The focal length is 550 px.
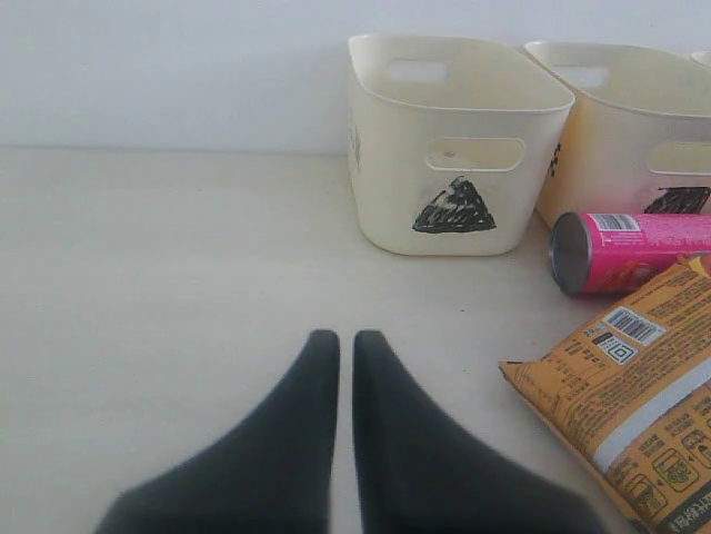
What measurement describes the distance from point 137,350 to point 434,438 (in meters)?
0.348

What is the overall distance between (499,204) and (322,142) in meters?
0.276

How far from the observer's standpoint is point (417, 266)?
0.487 meters

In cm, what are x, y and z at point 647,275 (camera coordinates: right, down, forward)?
(23.0, 2.6, 43.2)

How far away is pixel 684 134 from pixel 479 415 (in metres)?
0.292

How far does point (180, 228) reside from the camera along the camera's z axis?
1.699 feet

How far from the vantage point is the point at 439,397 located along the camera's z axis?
35.8 cm

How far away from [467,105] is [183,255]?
1.211ft

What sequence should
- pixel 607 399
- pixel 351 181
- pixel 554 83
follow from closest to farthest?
pixel 607 399 < pixel 554 83 < pixel 351 181

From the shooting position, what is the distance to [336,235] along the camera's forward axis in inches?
20.69

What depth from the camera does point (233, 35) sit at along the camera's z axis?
0.594m

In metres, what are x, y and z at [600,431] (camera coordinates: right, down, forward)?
(0.122, 0.093, 0.272)

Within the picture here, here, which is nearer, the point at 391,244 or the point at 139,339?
the point at 139,339

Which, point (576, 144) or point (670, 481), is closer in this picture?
point (670, 481)

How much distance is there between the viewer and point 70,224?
51.4 centimetres

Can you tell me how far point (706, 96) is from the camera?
1.808 ft

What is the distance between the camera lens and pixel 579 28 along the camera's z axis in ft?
2.052

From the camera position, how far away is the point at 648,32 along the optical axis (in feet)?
2.084

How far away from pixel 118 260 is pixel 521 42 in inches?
19.23

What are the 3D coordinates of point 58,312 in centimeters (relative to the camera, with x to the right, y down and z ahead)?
(-21.8, 5.1, 40.8)

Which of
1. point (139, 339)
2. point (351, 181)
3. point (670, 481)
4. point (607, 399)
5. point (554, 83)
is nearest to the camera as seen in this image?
point (670, 481)

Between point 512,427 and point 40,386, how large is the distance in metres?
0.297

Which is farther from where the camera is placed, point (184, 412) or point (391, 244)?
point (391, 244)
